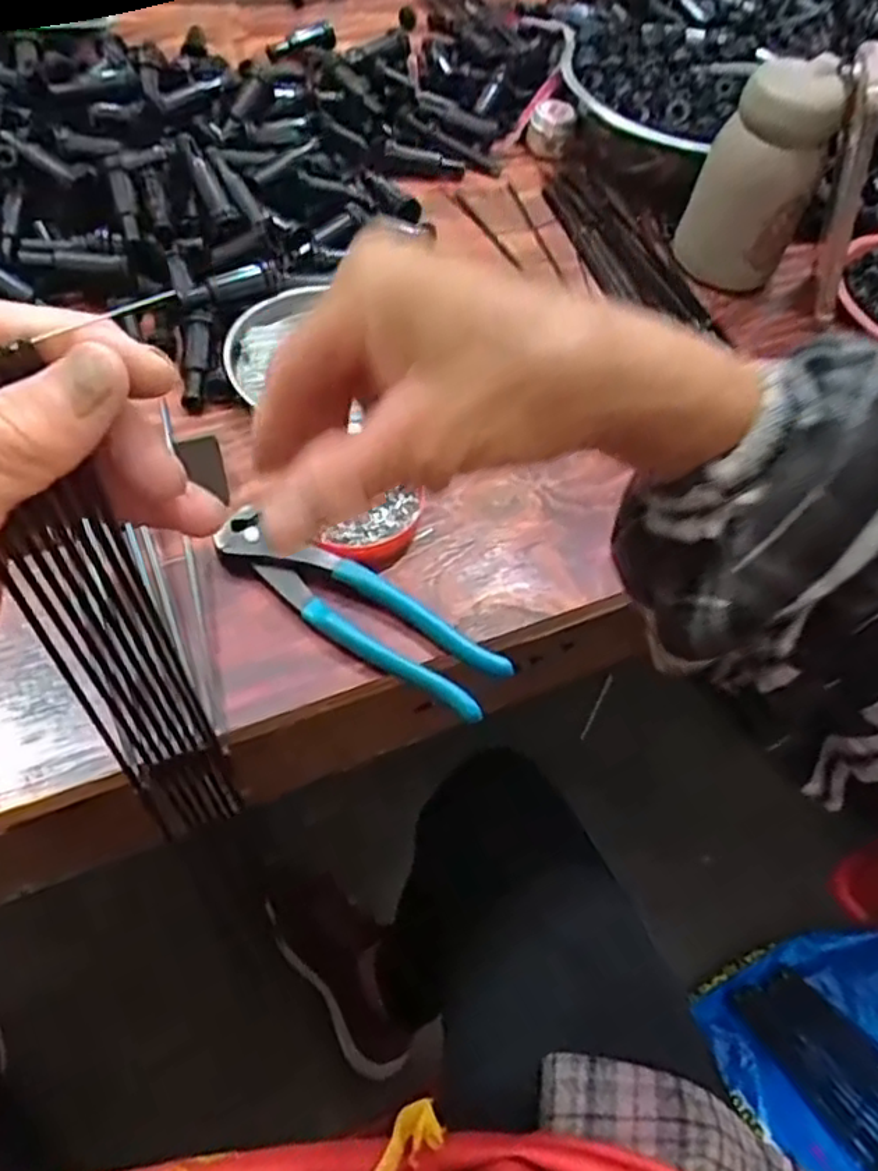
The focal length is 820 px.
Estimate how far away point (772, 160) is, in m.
0.561
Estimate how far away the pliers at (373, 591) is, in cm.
41.2
